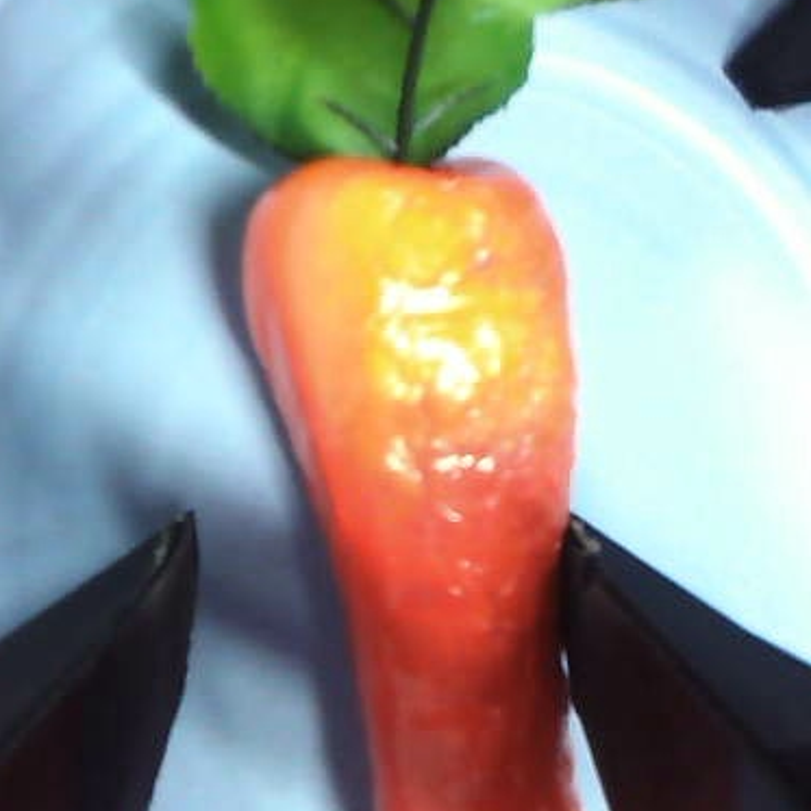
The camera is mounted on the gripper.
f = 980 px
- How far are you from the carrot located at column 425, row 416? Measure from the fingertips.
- 25 millimeters
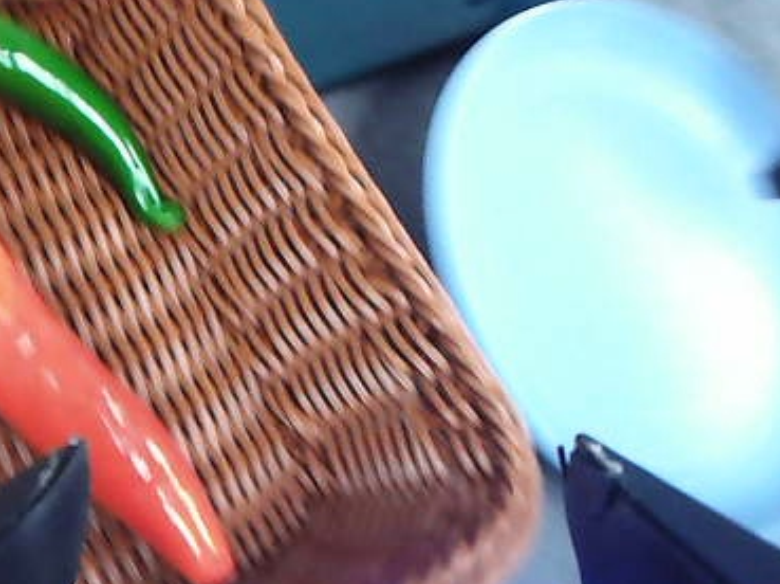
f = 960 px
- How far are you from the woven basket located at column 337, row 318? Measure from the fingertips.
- 146 millimeters
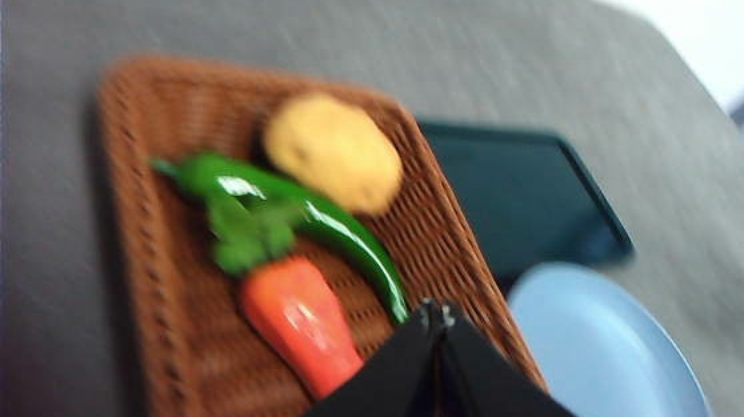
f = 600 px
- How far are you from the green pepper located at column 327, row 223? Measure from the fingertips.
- 226 millimeters
